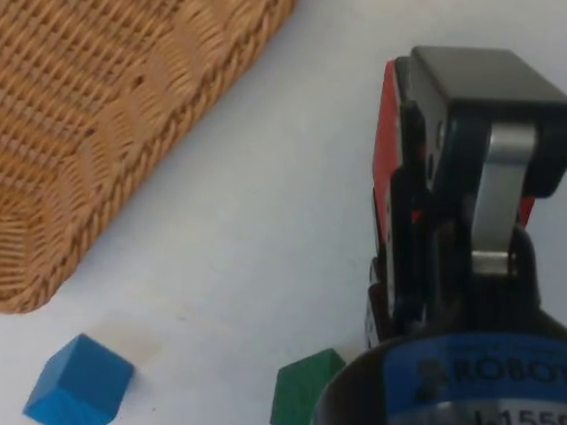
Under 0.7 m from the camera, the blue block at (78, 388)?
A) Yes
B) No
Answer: A)
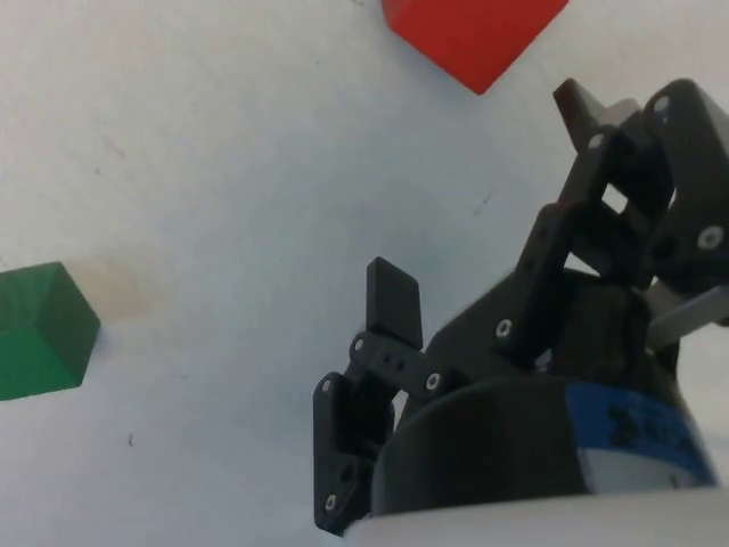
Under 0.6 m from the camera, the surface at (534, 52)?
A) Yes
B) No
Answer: A)
